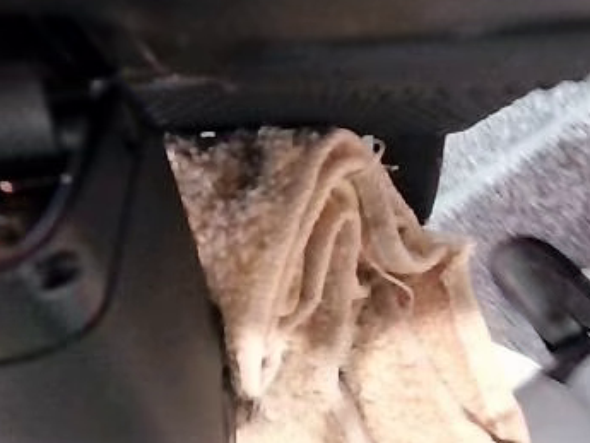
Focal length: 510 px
[request] Distance of the surface at (188, 260) from the lens? Use a full sentence.
[reply] Relative to the camera, the surface at (188, 260) sits at a depth of 7.9 cm.
[request] Which one is farther, camera-wise: the surface at (161, 291) or the surface at (505, 303)? Use a full sentence.
[reply] In this photo, of the surface at (161, 291) and the surface at (505, 303), the more distant one is the surface at (505, 303).
[request] Looking at this photo, what's the depth of the surface at (399, 354)? Use a full sentence.
[reply] The z-distance from the camera to the surface at (399, 354) is 10.4 cm.
[request] the depth at the surface at (81, 372)? Use a full sentence.
[reply] The depth of the surface at (81, 372) is 6.1 cm.
[request] Does the surface at (430, 12) lie beyond 10 cm of the camera? Write 1 for yes and 0 for no.
[reply] 0
[request] Compute the depth of the surface at (199, 113) in camera coordinates. Use a full sentence.
[reply] Along the camera's viewing axis, the surface at (199, 113) is 8.0 cm out.
